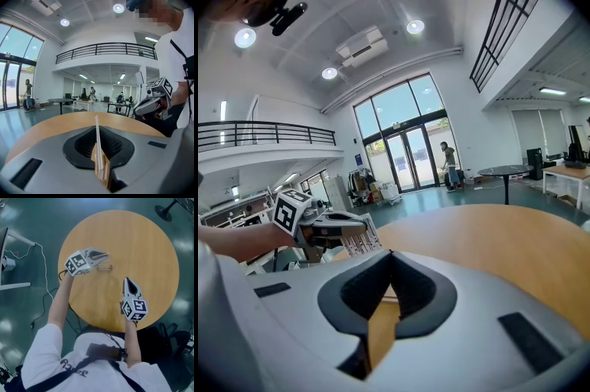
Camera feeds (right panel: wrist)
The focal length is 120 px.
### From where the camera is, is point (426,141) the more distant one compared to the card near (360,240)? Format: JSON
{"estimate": true}

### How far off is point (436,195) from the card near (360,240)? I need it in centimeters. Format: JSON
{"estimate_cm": 342.3}

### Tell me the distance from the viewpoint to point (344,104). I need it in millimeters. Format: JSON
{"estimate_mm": 4007}

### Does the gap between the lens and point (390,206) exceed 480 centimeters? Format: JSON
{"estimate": false}

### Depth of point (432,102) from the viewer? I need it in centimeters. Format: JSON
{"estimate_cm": 330.4}

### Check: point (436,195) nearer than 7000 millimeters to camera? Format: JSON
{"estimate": true}

